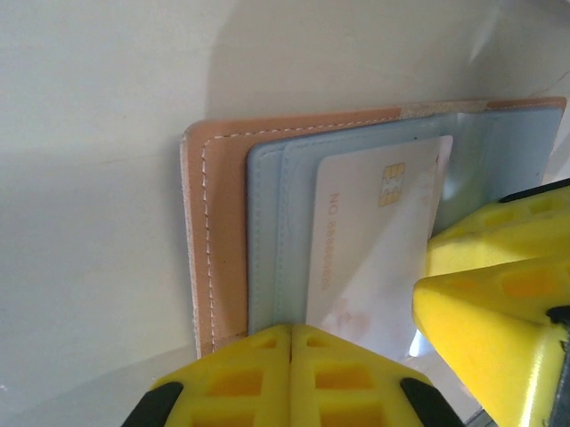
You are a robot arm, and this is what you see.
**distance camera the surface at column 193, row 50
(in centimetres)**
approximately 6.3cm

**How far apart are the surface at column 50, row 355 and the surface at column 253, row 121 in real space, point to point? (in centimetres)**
approximately 6.1cm

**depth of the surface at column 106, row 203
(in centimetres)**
approximately 6.4cm

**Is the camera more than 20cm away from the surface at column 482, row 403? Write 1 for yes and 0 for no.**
0

